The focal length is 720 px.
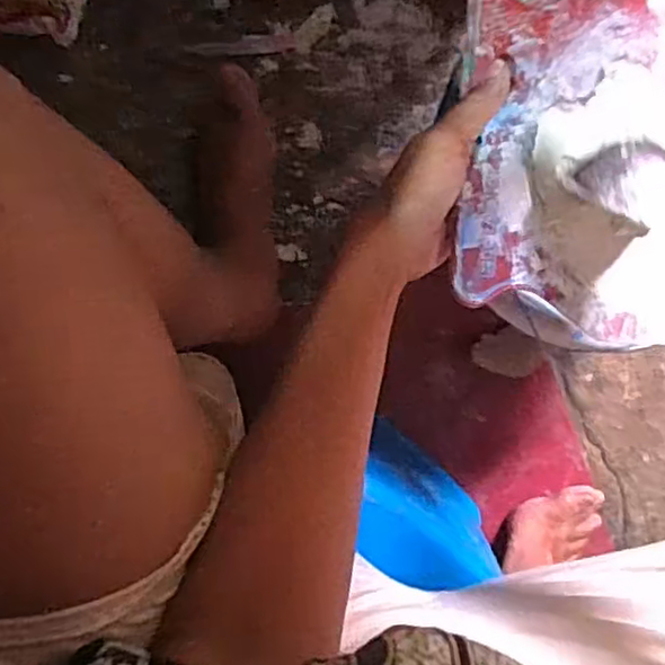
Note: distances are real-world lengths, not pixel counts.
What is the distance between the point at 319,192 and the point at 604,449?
36.2cm

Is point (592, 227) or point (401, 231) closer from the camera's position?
point (401, 231)

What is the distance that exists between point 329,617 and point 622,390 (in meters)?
0.45

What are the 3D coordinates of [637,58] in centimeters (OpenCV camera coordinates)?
(17.2, -15.5, 40.2)

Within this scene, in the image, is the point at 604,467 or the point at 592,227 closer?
the point at 592,227

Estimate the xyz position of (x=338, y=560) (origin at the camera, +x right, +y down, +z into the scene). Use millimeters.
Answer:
(3, 104, 340)

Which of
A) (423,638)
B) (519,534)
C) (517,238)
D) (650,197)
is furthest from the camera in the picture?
(519,534)

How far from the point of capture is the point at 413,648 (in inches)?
10.53

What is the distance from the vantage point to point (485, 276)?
1.317ft

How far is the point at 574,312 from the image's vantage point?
41.8 centimetres

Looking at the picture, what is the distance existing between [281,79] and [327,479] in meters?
0.39

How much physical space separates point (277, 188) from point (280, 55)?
0.11 meters

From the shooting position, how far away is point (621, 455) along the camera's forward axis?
70.0cm

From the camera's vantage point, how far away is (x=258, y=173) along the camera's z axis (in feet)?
1.98

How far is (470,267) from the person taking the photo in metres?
0.40

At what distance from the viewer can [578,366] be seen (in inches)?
26.61

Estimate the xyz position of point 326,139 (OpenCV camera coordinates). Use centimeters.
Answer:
(-0.5, -16.7, 61.5)

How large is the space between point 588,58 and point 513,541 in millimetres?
435

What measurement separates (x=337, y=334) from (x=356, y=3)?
37.1 cm

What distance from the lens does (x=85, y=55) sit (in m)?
0.57

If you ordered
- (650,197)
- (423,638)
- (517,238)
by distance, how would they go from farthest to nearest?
(517,238), (650,197), (423,638)

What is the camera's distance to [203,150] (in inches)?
23.45

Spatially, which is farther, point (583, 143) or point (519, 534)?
point (519, 534)
